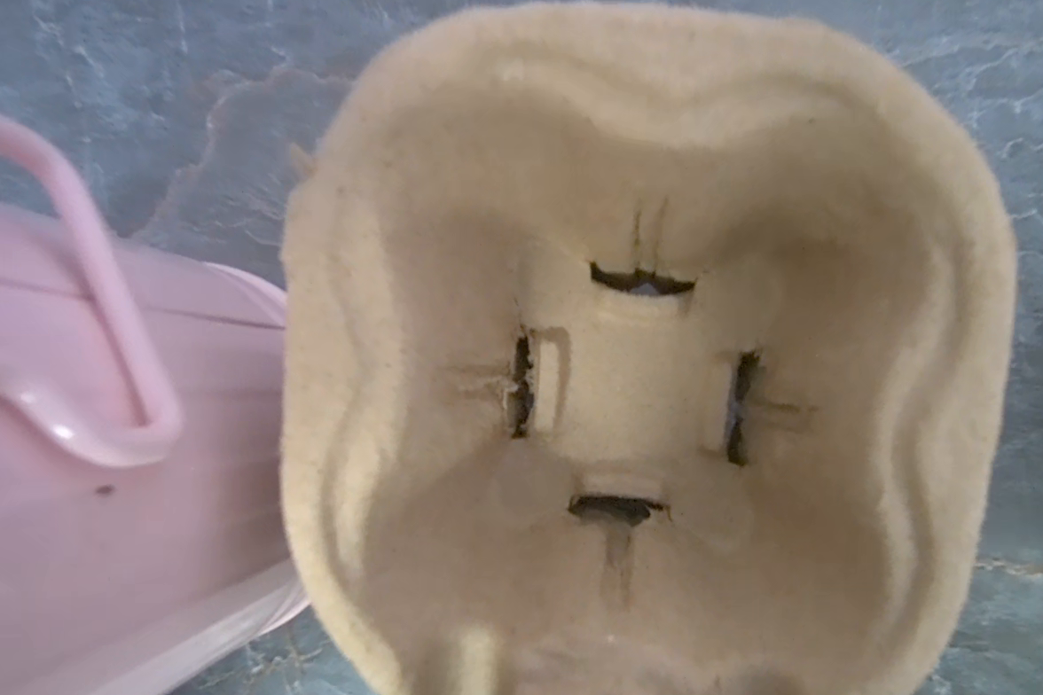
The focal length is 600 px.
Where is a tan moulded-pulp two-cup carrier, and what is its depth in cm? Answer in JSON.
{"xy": [651, 248], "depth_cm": 11.7}
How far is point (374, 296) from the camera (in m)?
0.09
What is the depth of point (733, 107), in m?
0.09
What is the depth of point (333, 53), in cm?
14.8
